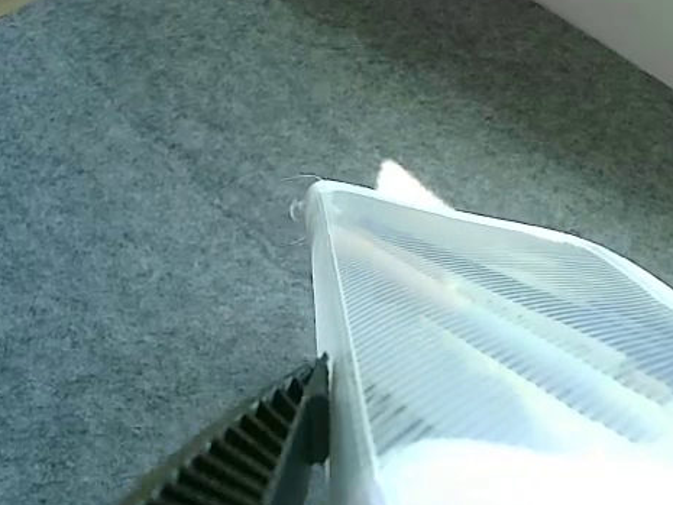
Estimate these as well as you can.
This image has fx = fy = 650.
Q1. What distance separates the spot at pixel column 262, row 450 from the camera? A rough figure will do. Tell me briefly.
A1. Somewhere near 11 cm.

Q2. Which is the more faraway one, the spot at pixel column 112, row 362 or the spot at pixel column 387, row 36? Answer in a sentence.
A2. My answer is the spot at pixel column 387, row 36.

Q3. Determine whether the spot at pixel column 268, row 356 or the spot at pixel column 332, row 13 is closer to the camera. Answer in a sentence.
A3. The spot at pixel column 268, row 356 is nearer.

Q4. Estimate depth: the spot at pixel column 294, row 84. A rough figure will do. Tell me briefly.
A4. 42 cm.

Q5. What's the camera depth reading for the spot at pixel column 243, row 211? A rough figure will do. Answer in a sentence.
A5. The spot at pixel column 243, row 211 sits about 37 cm away.

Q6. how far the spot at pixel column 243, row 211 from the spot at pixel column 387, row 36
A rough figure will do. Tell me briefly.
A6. Somewhere around 18 cm.

